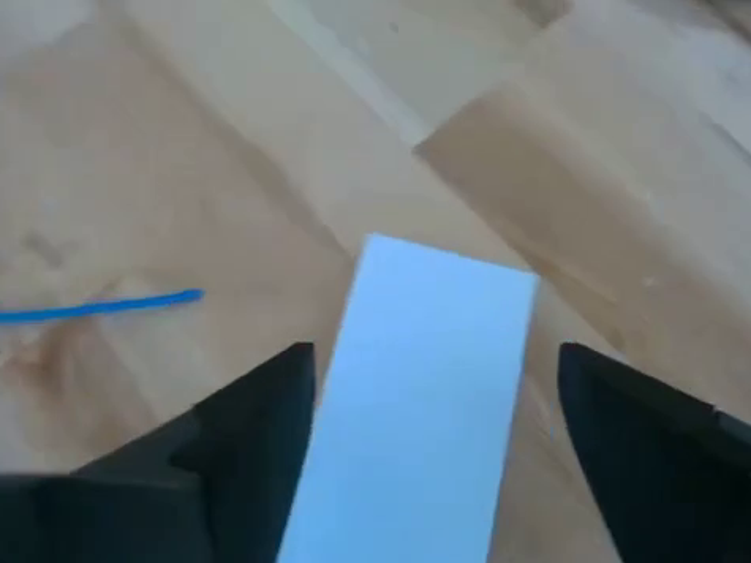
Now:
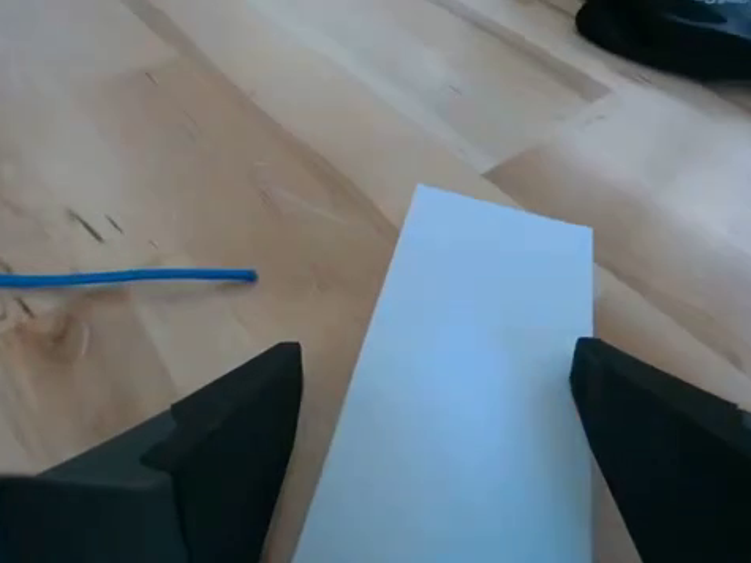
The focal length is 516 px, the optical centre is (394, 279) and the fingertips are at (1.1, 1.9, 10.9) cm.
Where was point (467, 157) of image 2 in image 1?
[398, 126]
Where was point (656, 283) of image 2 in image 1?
[568, 270]
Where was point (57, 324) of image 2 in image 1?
[43, 354]
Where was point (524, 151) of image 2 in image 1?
[460, 109]
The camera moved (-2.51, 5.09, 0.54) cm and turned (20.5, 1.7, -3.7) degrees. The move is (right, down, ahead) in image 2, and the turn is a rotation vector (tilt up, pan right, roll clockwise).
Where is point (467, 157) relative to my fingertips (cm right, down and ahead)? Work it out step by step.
Match in image 1: (398, 126)
Lens distortion: small
Without the rotation = (398, 126) rotated by (-20.5, -1.7, 3.7) degrees = (386, 315)
Disparity in y = 315 - 157 = 158 px
Pixels from centre = 315 - 279 = 36 px
Depth = (focal length · move down - pixels from centre · move ahead) / disparity = (516 · 5.09 - 36 · 0.54) / 158 = (2626.44 - 19.44) / 158 = 2607 / 158 = 16.5 cm
Right of the camera = (x - centre x) · depth / focal length = (467 - 394) · 16.5 / 516 = 2.3 cm
Down from the camera = (y - centre y) · depth / focal length = (157 - 279) · 16.5 / 516 = -3.9 cm
From the fingertips = (right, down, depth) - fingertips = (2.3, -3.9, 16.5) - (1.1, 1.9, 10.9) = (1.2, -5.8, 5.6) cm
If I closed now, would that point be between the fingertips? no
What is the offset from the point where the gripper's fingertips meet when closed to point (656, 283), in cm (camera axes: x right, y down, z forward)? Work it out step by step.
Match in image 1: (568, 270)
Lens distortion: small
Without the rotation = (568, 270) rotated by (-20.5, -1.7, 3.7) degrees = (556, 473)
Disparity in y = 473 - 283 = 190 px
Pixels from centre = 473 - 279 = 194 px
Depth = (focal length · move down - pixels from centre · move ahead) / disparity = (516 · 5.09 - 194 · 0.54) / 190 = (2626.44 - 104.76) / 190 = 2521.68 / 190 = 13.3 cm
Right of the camera = (x - centre x) · depth / focal length = (656 - 394) · 13.3 / 516 = 6.8 cm
Down from the camera = (y - centre y) · depth / focal length = (283 - 279) · 13.3 / 516 = 0.1 cm
From the fingertips = (right, down, depth) - fingertips = (6.8, 0.1, 13.3) - (1.1, 1.9, 10.9) = (5.7, -1.8, 2.4) cm
If I closed now, would that point be between the fingertips? no
